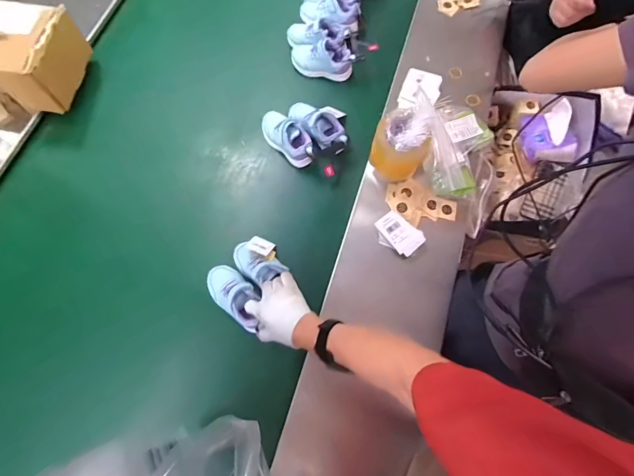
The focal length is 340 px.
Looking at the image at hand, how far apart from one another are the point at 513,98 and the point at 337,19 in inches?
19.39

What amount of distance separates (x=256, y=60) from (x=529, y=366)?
114.0cm

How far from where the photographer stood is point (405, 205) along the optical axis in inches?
28.70

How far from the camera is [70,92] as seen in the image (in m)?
0.796

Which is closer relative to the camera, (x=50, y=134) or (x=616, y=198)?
(x=616, y=198)

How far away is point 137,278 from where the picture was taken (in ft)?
3.035

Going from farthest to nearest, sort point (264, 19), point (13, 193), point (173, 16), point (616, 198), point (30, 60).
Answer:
point (264, 19), point (173, 16), point (13, 193), point (30, 60), point (616, 198)

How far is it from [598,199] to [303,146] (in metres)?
0.513

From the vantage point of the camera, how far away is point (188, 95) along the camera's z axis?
3.556 feet

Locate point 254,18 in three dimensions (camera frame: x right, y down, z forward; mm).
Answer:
(-198, -699, 1097)

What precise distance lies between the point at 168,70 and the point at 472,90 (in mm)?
856

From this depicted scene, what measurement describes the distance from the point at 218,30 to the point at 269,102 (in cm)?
26.1

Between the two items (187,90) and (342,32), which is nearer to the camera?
(342,32)

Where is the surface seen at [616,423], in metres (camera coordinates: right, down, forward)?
(0.370, 0.230, 0.425)

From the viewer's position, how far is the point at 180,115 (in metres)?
1.073

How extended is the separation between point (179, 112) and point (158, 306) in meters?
0.593

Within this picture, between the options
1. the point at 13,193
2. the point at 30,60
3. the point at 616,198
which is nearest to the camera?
the point at 616,198

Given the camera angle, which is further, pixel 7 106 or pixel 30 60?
pixel 7 106

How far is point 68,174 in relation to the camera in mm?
818

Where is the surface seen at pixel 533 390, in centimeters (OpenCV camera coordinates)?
(30.9, 21.8, 49.0)

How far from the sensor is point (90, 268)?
85.5cm

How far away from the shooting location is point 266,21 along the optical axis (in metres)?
1.109

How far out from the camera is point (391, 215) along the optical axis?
0.707 meters
